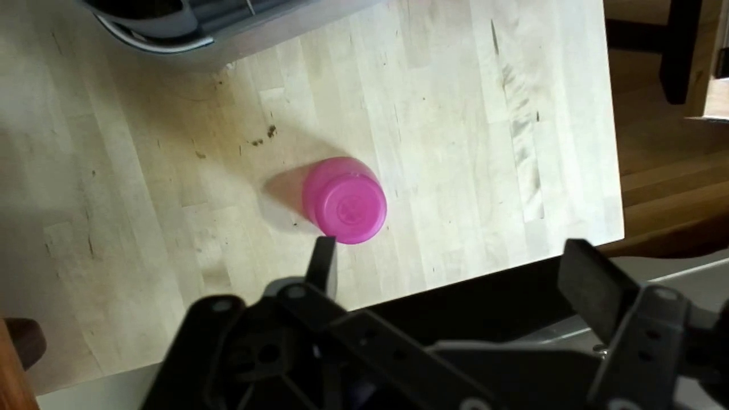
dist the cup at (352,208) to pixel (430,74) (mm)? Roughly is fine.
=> 166
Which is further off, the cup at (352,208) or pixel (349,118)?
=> pixel (349,118)
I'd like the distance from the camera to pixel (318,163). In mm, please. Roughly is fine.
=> 401
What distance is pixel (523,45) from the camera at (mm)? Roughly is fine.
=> 413
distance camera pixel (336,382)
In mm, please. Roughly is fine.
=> 98
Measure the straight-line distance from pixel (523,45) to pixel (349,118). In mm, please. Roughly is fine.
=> 187
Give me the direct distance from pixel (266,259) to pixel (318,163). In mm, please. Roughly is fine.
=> 108
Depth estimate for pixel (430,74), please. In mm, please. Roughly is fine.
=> 404
